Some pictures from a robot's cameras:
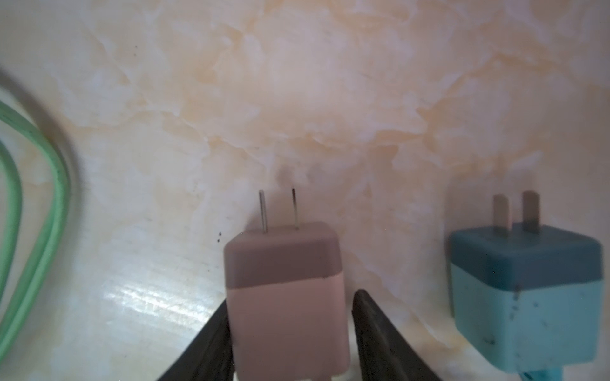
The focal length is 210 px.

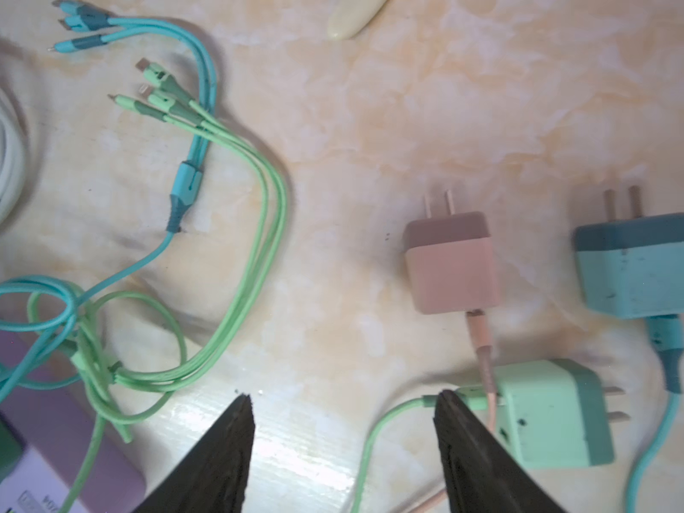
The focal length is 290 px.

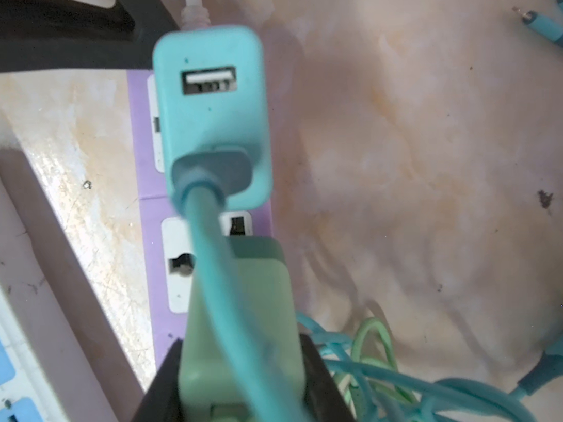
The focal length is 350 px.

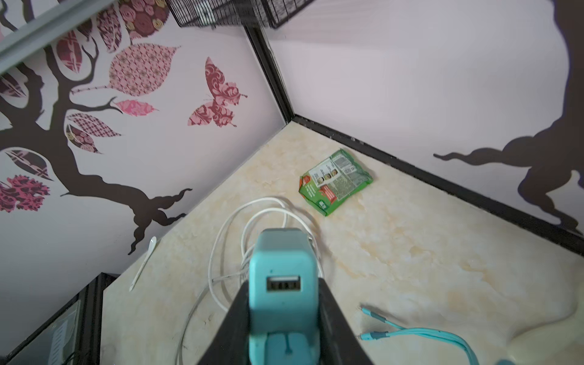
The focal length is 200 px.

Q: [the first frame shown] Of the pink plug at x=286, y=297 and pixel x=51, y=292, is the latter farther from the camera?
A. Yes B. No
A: A
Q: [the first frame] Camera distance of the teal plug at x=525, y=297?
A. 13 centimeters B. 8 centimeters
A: B
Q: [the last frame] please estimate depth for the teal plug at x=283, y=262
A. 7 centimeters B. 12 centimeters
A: A
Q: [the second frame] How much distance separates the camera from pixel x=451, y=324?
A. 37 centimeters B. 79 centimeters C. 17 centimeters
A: C
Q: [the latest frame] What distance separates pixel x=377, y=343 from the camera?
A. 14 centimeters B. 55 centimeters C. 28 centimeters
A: C
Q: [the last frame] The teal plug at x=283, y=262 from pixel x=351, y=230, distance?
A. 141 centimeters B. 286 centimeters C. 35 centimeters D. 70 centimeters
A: C
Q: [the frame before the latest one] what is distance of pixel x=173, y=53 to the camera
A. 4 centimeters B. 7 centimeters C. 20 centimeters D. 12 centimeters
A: B
